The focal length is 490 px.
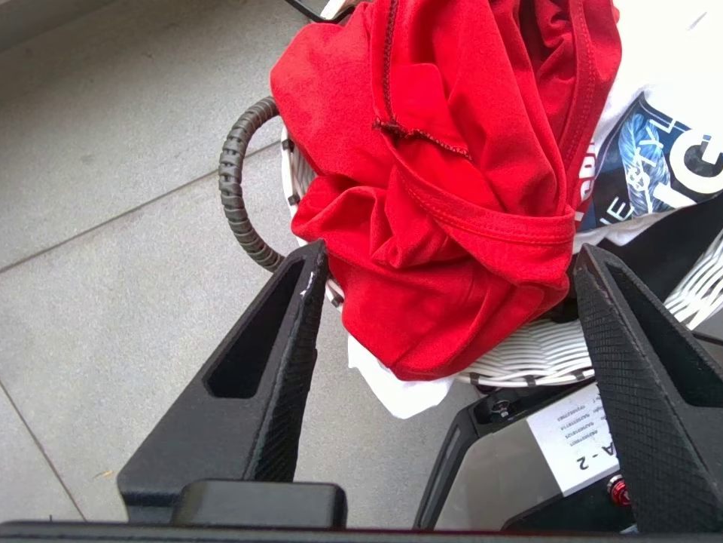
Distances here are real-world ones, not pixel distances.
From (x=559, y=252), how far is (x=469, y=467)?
31.7 cm

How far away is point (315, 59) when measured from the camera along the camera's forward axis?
1.008 ft

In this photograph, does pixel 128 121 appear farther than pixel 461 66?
Yes

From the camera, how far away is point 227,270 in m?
0.733

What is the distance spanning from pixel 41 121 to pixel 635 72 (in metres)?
0.731

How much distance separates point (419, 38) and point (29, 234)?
67.2 cm

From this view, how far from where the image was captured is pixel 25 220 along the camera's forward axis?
0.724m

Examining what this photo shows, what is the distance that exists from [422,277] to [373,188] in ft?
0.196

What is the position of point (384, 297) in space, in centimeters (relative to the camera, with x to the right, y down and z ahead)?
(1.5, 1.6, 30.3)

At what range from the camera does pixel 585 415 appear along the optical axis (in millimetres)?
479

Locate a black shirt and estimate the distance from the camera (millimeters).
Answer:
(663,249), 354 millimeters

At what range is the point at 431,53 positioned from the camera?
283mm

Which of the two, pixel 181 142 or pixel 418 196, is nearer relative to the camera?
pixel 418 196

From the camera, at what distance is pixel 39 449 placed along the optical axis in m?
0.773

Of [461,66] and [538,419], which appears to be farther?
[538,419]

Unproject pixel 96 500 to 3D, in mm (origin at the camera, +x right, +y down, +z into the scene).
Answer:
(-404, 352, 785)

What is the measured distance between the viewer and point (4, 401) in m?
0.761

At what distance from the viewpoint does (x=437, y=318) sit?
300mm
